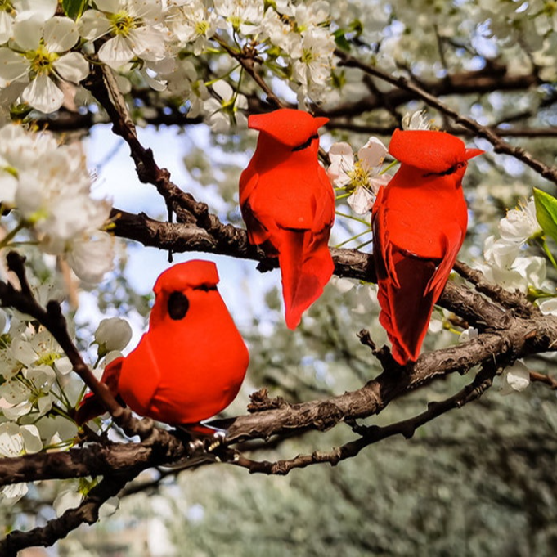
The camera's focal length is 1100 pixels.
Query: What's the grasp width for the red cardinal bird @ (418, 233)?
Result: about 4.3 cm
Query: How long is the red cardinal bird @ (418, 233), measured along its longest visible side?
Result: about 10.9 cm
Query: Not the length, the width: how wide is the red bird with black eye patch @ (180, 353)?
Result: about 4.5 cm
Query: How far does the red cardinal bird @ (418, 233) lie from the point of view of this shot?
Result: about 51.1 cm
